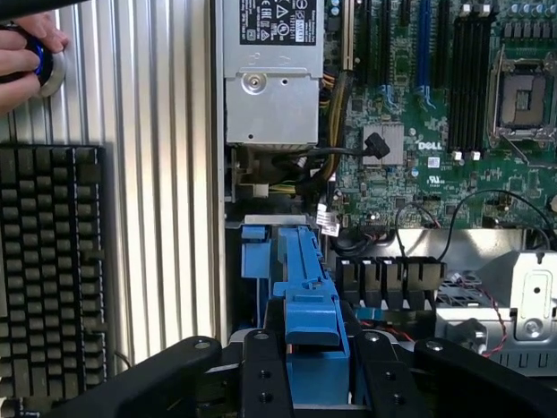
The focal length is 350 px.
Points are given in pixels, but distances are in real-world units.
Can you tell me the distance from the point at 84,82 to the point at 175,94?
105 mm

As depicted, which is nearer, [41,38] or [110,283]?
[41,38]

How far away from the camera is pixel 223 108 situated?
23.9cm

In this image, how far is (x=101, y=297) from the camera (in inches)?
15.72

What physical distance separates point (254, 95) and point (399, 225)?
0.245 m

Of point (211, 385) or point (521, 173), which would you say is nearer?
point (211, 385)

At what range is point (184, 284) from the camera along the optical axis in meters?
0.427

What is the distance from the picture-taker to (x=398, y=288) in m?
0.332

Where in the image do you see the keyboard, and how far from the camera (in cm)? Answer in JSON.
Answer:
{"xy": [48, 264], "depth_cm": 38.7}

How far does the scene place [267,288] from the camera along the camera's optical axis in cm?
29.1

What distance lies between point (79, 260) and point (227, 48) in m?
0.299

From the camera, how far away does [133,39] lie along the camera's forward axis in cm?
39.9

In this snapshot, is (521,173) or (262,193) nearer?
(262,193)

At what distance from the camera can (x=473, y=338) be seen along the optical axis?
10.80 inches

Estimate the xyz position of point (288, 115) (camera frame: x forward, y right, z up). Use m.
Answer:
(0.241, 0.007, 0.064)

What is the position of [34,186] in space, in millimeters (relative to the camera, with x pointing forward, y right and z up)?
(379, -264, 24)

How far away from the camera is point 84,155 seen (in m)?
0.380

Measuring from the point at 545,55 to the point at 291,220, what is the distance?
35.4 centimetres
